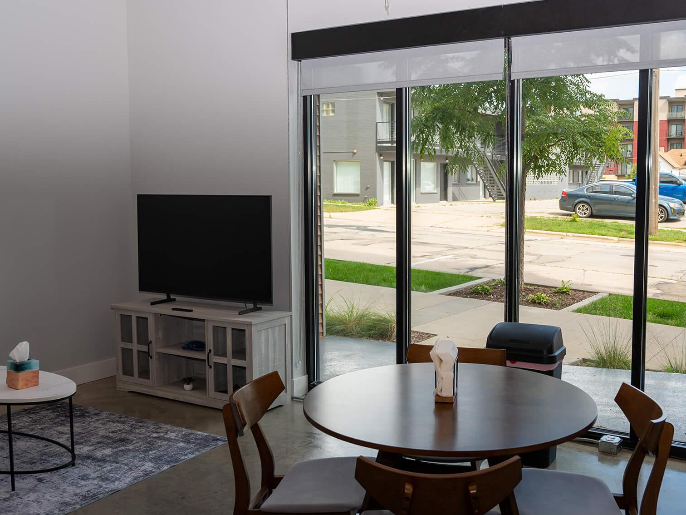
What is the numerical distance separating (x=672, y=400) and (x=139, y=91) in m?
4.71

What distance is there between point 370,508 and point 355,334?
2.62 m

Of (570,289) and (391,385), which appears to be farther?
(570,289)

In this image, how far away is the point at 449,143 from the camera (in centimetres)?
459

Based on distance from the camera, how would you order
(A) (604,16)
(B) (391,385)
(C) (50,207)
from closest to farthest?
(B) (391,385)
(A) (604,16)
(C) (50,207)

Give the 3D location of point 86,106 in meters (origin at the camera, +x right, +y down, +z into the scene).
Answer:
(-2.04, -1.21, 5.71)

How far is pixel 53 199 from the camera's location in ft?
18.1

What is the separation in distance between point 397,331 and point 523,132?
161 centimetres

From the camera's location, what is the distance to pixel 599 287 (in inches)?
163

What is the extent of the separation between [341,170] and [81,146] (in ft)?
7.13

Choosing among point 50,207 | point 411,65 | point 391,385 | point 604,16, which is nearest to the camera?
point 391,385

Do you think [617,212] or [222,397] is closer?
[617,212]

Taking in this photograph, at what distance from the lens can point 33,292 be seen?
214 inches

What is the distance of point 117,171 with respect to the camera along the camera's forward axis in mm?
5968

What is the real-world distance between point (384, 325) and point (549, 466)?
5.32 feet

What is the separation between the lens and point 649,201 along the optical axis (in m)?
3.88

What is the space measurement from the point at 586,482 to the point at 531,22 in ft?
8.71

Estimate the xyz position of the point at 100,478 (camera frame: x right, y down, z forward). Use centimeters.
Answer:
(-130, 119, 389)

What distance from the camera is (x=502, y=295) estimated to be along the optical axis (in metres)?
4.46

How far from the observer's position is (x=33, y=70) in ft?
17.5

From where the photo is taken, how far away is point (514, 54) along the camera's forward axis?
409cm

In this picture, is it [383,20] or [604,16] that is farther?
[383,20]

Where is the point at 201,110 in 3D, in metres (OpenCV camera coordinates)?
(-1.11, -1.17, 5.57)
